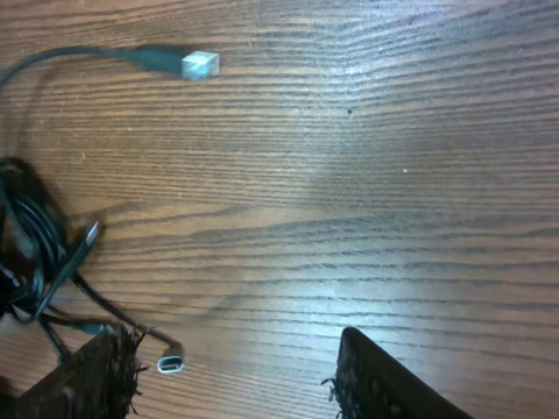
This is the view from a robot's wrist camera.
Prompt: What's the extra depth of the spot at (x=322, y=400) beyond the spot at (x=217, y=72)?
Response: That's about 45 millimeters.

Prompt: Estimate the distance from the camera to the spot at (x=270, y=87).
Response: Roughly 194 millimeters from the viewpoint.

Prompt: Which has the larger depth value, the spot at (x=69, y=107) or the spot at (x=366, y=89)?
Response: The spot at (x=69, y=107) is further away.

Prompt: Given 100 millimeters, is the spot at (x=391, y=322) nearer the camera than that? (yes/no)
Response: No

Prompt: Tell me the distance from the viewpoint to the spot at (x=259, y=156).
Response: Somewhere near 206 millimeters.

